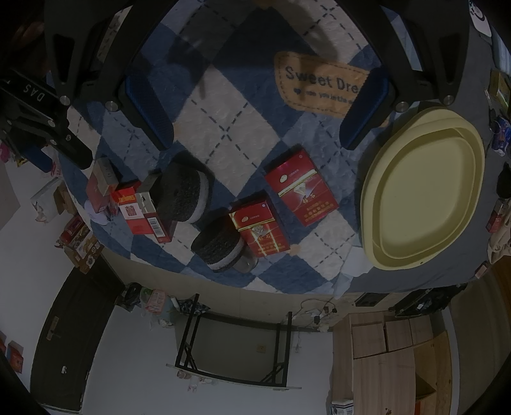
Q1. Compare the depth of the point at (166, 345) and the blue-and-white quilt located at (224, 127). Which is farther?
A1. The point at (166, 345)

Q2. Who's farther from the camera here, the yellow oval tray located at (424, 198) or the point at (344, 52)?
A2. The yellow oval tray located at (424, 198)

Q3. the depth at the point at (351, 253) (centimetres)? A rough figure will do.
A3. 31 cm

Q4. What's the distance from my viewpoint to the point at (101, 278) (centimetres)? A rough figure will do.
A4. 147 cm

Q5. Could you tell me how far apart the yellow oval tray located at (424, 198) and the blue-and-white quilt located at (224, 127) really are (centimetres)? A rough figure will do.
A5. 33 cm

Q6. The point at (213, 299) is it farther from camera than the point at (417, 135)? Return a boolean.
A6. True

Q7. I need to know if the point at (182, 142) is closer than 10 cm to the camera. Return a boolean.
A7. False

